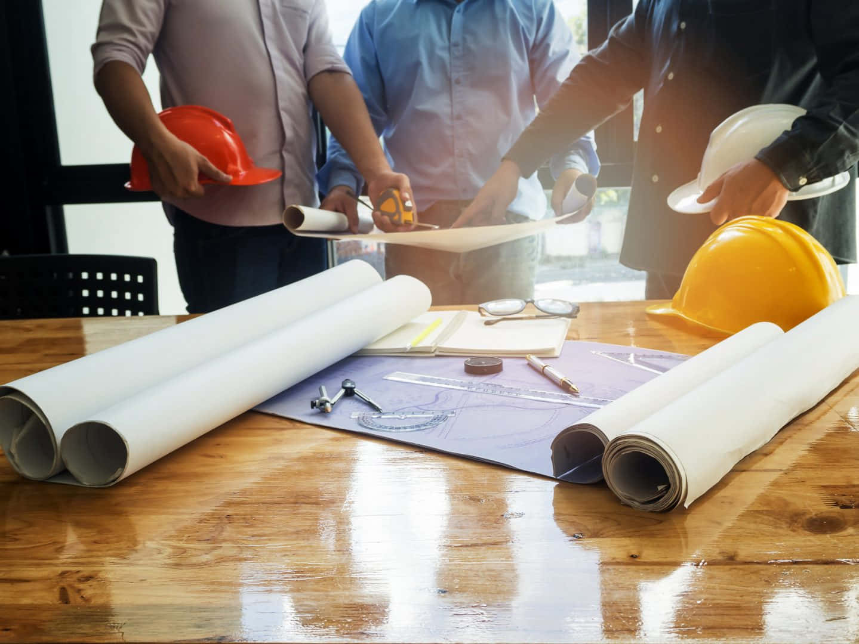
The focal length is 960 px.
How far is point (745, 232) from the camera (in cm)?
134.7
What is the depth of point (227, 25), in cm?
193.0
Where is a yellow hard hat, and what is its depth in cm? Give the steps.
Position in the image: (755, 278)
Opposite edges: (647, 309), (834, 262)
Size in the image = sqrt((834 - 647)**2 + (309 - 262)**2) = 193 px
Real size ~ 26.7 cm
Distance from the camera = focal length * real size / size in the image = 960 * 26.7 / 193 = 132.8 cm
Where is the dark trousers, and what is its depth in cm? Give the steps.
Position in the image: (238, 260)
Opposite edges: (176, 260), (326, 260)
Size in the image = 326 - 176 = 150 px
Real size ~ 31.3 cm
Distance from the camera = focal length * real size / size in the image = 960 * 31.3 / 150 = 200.3 cm
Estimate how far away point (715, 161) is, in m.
1.68
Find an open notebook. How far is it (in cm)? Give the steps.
Position in the image: (473, 336)
Opposite edges: (357, 353), (565, 334)
Size in the image = sqrt((565 - 357)**2 + (353 - 334)**2) = 209 px
Real size ~ 29.6 cm
Distance from the camera = focal length * real size / size in the image = 960 * 29.6 / 209 = 136.0 cm
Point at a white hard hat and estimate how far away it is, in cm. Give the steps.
Position in the image: (745, 149)
Opposite edges: (667, 199), (805, 111)
Size in the image = sqrt((805 - 667)**2 + (199 - 111)**2) = 164 px
Real size ~ 28.3 cm
Distance from the camera = focal length * real size / size in the image = 960 * 28.3 / 164 = 165.7 cm
